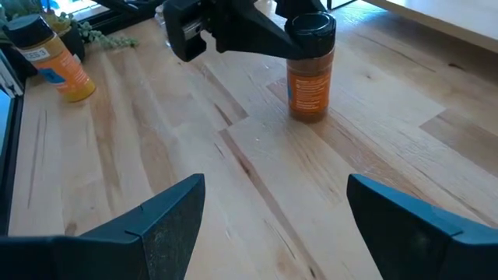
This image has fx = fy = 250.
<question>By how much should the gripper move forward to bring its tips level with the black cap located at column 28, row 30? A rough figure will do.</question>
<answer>9 inches</answer>
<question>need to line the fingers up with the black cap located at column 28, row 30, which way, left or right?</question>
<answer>left</answer>
